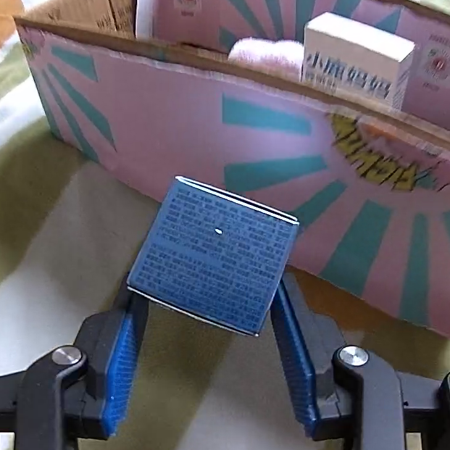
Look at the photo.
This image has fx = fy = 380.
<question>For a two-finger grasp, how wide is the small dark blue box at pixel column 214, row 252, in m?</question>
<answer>Approximately 0.036 meters</answer>
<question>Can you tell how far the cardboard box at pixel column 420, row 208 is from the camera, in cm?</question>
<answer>Approximately 13.2 centimeters</answer>
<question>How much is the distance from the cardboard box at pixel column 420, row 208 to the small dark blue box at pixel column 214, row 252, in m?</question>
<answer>Approximately 0.090 meters</answer>
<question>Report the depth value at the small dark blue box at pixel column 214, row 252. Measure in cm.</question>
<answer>Approximately 9.6 centimeters</answer>
